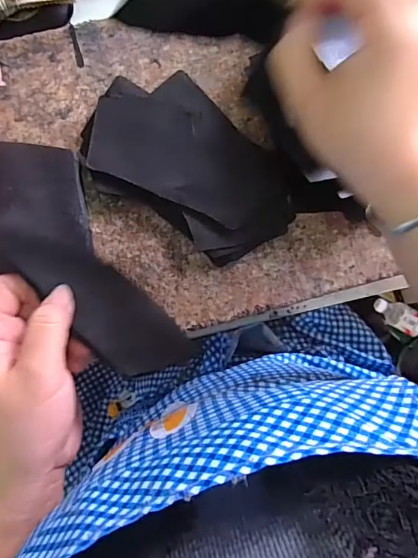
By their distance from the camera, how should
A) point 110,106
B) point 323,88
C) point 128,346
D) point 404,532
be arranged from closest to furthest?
1. point 404,532
2. point 323,88
3. point 128,346
4. point 110,106

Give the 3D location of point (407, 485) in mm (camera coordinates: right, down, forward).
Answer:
(68, 70, 167)

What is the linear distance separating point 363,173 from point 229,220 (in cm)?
13.5

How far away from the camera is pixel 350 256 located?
38.5 cm

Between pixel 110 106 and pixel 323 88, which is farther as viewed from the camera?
pixel 110 106

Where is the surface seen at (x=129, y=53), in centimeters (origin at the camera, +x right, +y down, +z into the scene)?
(-7.3, -20.8, 38.6)

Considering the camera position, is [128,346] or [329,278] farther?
[329,278]

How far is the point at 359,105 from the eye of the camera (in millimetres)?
223

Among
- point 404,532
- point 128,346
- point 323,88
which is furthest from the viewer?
point 128,346

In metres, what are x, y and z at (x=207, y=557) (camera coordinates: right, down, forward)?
(-0.001, 0.105, 0.180)

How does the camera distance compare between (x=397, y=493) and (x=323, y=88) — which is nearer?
(x=397, y=493)

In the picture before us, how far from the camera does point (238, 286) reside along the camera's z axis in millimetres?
372

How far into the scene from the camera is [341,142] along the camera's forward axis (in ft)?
0.77

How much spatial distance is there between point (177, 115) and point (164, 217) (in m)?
0.09

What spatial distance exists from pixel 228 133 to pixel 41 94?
172 mm

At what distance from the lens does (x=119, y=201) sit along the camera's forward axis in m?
0.37

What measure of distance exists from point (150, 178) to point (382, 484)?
268 mm

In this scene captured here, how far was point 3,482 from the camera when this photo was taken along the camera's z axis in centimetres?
22.4

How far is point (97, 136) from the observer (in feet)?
1.18

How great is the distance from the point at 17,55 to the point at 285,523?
406 millimetres

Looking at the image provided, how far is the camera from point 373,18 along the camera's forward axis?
0.20 meters

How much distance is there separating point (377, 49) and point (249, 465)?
7.59 inches

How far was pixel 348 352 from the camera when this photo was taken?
435mm
